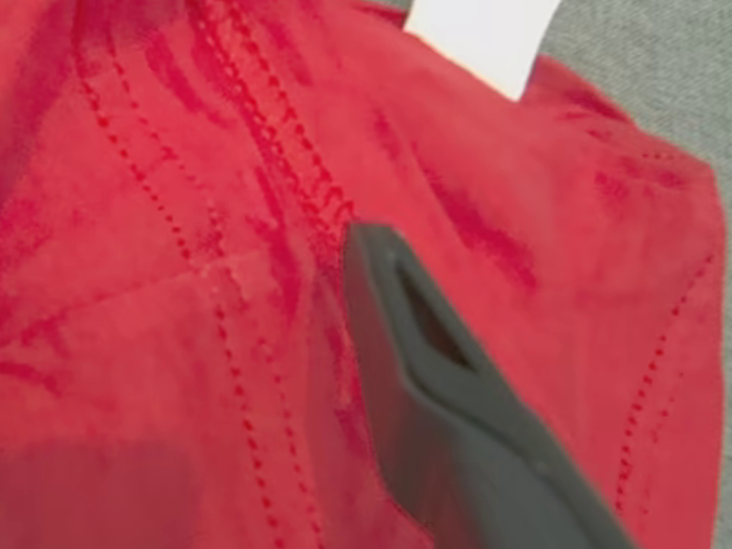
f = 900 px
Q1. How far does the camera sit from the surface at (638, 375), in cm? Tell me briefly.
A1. Maybe 16.5 centimeters.

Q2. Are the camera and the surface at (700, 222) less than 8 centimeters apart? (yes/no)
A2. No

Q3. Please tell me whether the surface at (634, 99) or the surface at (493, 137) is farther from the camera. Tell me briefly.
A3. the surface at (634, 99)

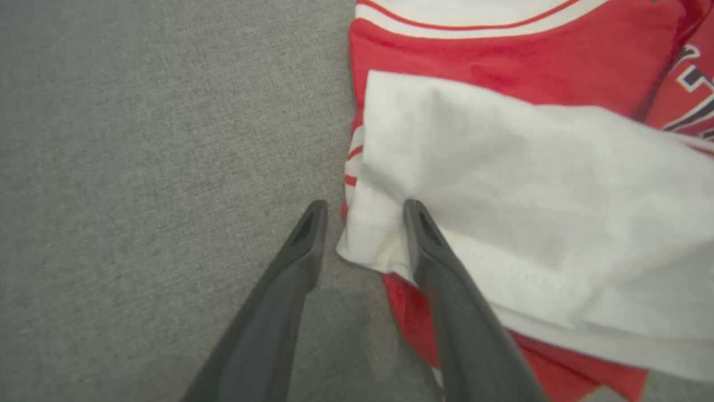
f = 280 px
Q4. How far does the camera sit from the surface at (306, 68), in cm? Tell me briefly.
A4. Maybe 13.4 centimeters.

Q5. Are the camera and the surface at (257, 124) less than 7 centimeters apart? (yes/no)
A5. No

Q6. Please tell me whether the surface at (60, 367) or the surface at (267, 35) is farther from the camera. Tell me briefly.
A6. the surface at (267, 35)

